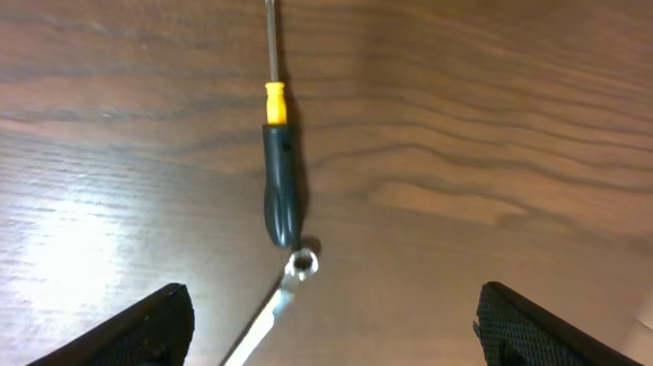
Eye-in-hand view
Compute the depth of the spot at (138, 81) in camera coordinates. 20.1 cm
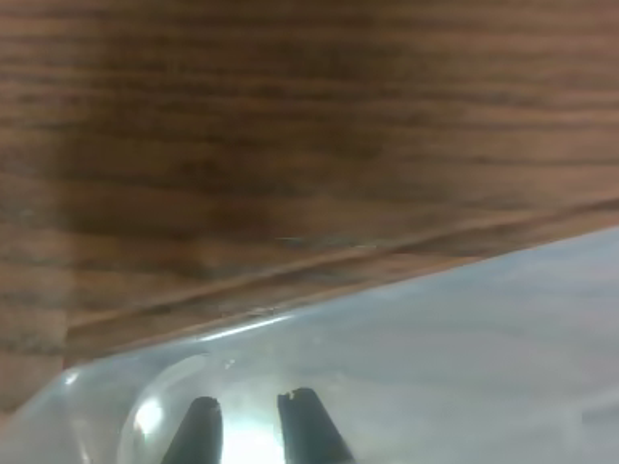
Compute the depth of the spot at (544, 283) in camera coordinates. 14.5 cm
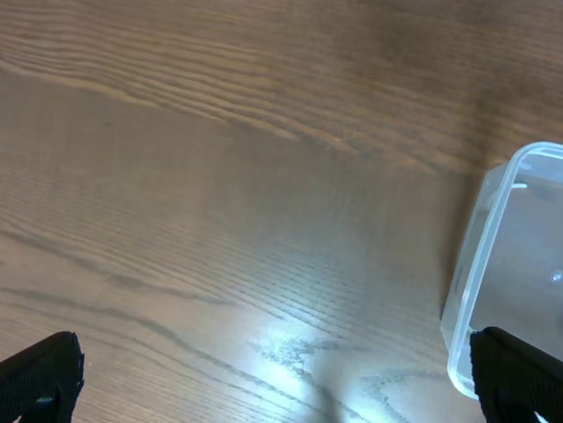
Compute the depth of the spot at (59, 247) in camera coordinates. 45.0 cm
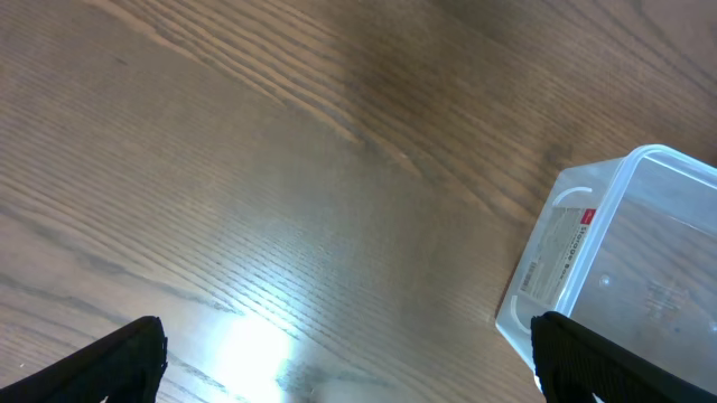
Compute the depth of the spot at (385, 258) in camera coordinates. 33.0 cm
